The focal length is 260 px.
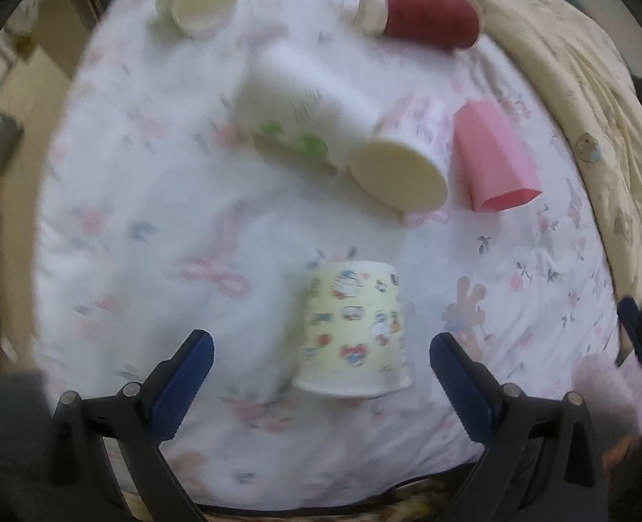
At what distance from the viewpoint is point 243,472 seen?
0.153 m

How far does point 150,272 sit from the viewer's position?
6.12 inches

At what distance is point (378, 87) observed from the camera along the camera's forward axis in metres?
0.204

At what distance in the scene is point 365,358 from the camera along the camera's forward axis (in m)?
0.125

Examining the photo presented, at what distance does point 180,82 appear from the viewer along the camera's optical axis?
0.554 ft

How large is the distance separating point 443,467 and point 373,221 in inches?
9.94

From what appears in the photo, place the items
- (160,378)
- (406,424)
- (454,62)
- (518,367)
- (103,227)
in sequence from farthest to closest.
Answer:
(454,62) > (518,367) > (406,424) > (103,227) > (160,378)

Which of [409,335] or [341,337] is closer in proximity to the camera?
[341,337]

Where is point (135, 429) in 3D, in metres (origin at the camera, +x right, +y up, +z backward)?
(-0.050, -0.046, -0.047)

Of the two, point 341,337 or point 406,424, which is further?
point 406,424

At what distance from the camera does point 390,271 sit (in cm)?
14.9

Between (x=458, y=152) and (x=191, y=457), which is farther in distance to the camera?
(x=458, y=152)

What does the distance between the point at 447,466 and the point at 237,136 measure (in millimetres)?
358

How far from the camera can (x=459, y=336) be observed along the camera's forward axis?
0.198 meters

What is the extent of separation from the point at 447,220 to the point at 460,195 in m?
0.031

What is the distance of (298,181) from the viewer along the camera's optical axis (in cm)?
18.5

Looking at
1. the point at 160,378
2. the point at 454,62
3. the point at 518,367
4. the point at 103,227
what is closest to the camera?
the point at 160,378

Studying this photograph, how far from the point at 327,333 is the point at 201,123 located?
0.590ft

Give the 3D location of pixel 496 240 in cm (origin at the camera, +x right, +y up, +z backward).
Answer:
(17.3, 2.0, -21.7)

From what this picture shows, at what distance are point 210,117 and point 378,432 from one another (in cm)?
28.3

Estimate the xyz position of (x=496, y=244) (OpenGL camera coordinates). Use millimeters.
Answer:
(172, 16, -217)

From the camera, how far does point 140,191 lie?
159mm

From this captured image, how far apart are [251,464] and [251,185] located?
0.214 metres
